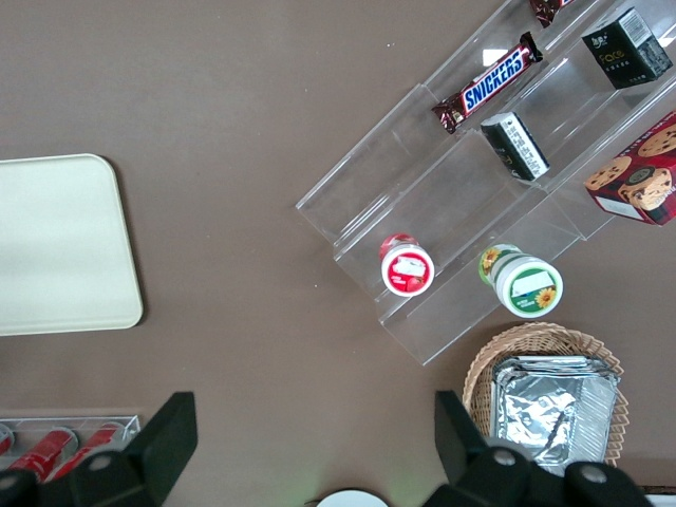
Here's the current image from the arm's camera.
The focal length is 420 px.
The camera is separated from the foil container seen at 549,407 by 58 cm.
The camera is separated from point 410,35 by 52 cm.
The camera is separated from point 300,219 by 58 cm.
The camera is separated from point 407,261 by 39 cm.
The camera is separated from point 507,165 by 47 cm.
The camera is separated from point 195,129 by 56 cm.
